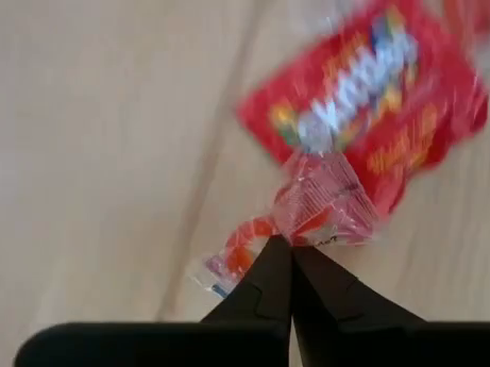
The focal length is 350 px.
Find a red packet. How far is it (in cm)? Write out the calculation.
Location: (384, 88)
Edge pixels: (315, 46), (427, 167)
Size in the image = √((427 − 315)² + (167 − 46)²) = 165 px
Physical size ≈ 6.7 cm
Distance from the camera = focal length × physical size / size in the image = 350 × 6.7 / 165 = 14.2 cm
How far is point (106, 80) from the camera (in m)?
0.133
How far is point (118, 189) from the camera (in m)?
0.136
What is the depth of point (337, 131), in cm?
13.3
